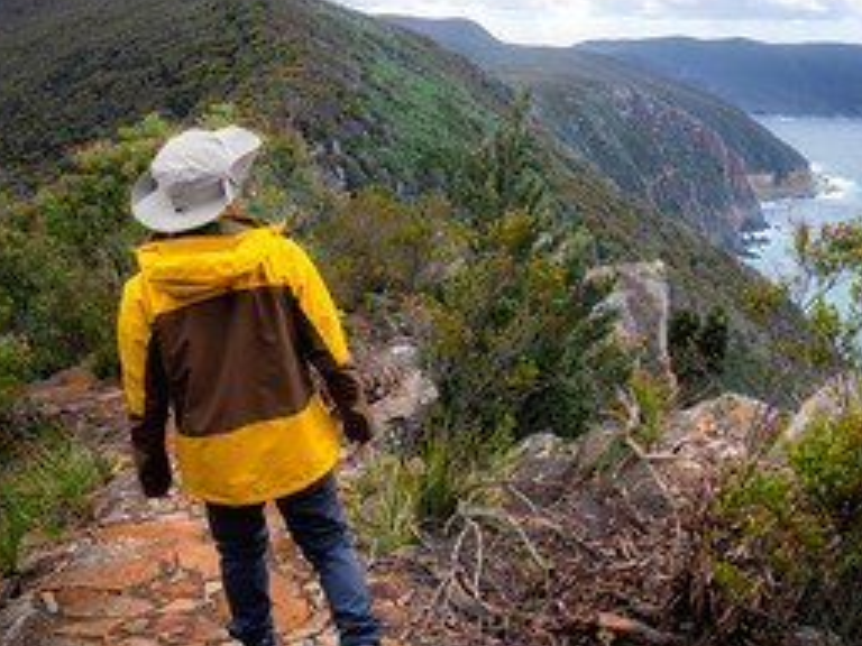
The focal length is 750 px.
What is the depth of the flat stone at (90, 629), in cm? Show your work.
Endpoints: (55, 629), (115, 628)
True span ≈ 25.7 cm
Apparent span = sqrt((115 - 55)^2 + (629 - 628)^2) = 60 px
Distance = focal length * true span / apparent span = 750 * 25.7 / 60 = 321.2 cm
